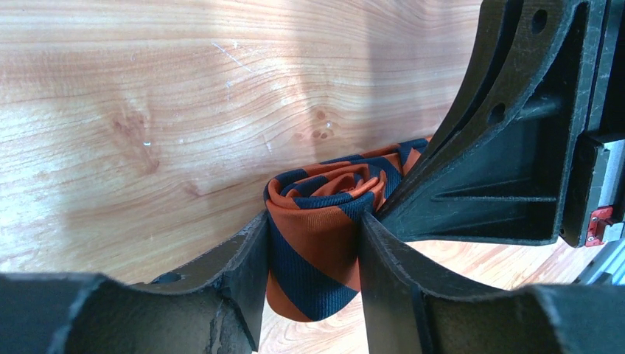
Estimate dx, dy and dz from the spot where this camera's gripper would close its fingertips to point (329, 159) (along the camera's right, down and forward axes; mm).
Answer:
(8, -29, 33)

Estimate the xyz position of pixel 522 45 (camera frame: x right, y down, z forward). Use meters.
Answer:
(0.073, -0.048, 0.113)

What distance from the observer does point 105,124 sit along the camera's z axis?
0.120 m

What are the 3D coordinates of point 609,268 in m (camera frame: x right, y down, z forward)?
(0.482, 0.148, 0.523)

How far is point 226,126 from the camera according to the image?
0.147 m

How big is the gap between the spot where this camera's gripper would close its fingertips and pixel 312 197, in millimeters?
24

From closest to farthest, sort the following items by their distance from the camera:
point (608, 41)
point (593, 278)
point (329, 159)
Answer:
point (608, 41)
point (329, 159)
point (593, 278)

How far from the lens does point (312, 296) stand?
0.433 ft

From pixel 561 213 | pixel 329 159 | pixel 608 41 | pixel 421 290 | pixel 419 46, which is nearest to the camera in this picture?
pixel 421 290

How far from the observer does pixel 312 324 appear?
0.184m

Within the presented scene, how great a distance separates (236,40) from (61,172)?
8.9 cm

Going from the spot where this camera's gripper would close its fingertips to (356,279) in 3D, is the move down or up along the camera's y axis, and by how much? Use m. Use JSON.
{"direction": "down", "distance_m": 0.027}

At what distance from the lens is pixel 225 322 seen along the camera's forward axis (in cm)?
6.5

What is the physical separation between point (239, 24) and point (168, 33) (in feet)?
0.107

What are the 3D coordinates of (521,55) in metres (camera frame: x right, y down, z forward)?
(0.073, -0.045, 0.114)

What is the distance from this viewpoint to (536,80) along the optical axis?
0.107m

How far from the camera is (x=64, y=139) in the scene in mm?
114

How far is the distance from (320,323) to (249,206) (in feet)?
0.282

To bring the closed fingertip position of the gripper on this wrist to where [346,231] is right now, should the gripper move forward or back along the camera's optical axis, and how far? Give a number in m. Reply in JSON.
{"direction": "back", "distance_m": 0.018}

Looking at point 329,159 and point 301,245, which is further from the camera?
point 329,159

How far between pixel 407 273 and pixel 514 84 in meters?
0.085

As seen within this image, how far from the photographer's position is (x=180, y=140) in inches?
5.36

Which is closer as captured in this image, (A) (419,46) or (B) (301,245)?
(B) (301,245)

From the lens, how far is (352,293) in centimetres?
14.3

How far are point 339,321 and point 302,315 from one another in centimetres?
7.2

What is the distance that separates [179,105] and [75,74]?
0.036 m

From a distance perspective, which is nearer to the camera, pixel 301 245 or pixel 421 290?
pixel 421 290
